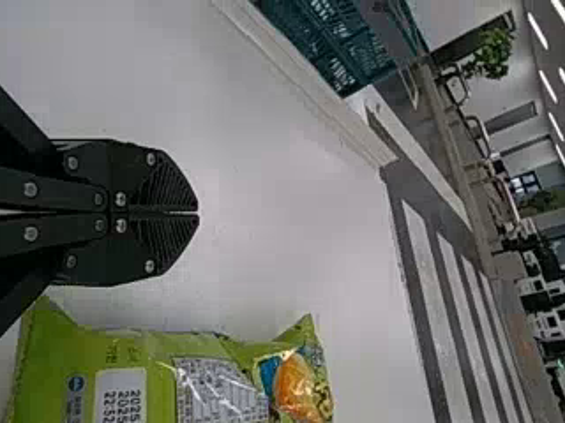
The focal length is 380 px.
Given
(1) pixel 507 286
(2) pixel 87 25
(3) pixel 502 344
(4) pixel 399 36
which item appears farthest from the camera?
(1) pixel 507 286

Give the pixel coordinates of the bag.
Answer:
(156,378)

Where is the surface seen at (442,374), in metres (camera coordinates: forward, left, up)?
(2.756, -1.193, -1.220)

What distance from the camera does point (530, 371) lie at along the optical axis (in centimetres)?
573.6

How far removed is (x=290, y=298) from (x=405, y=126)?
475.0 cm

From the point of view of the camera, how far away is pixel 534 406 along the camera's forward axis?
5.181m

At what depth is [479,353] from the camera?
379.9 centimetres

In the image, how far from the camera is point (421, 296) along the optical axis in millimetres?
2961

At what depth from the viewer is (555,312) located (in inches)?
291.32

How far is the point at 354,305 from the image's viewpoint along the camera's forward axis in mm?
458

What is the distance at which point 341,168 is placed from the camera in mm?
579

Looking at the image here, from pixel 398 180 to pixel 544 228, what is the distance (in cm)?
1176.6

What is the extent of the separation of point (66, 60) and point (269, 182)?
205 mm

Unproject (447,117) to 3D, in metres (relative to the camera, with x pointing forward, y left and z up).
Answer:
(7.982, -3.575, 2.048)

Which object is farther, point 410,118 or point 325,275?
point 410,118

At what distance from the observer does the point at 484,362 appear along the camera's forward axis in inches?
152.17

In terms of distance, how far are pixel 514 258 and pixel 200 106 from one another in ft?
22.425

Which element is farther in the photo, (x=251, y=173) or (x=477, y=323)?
(x=477, y=323)
